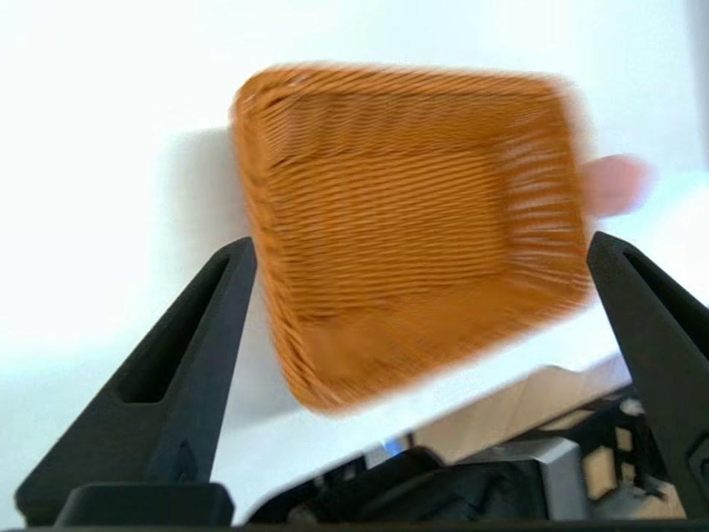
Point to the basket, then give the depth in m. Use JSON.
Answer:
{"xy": [409, 222], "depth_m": 0.410}

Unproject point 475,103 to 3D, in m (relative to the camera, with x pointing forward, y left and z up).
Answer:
(0.364, -0.094, 0.126)

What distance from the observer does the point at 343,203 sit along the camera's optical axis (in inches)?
14.96

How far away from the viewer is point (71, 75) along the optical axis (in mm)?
301

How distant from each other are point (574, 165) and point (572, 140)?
0.070 ft

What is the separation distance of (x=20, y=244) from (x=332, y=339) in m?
0.197

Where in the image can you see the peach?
(616, 184)

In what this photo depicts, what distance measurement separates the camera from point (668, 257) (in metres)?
0.627

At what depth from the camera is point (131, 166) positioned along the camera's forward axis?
0.314 metres

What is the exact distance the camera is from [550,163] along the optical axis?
0.410 metres

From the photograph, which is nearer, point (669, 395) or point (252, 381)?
point (669, 395)

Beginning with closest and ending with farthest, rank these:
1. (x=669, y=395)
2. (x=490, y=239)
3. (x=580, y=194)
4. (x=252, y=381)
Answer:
(x=669, y=395)
(x=252, y=381)
(x=580, y=194)
(x=490, y=239)

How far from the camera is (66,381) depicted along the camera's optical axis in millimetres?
291

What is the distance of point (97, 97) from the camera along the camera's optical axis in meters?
0.307

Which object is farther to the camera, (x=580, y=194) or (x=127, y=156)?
(x=580, y=194)

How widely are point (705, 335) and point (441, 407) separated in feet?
1.208

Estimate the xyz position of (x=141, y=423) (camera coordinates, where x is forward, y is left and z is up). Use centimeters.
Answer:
(7.3, 3.1, -2.3)

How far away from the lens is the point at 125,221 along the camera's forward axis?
311mm

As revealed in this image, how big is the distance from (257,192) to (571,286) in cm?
28.3
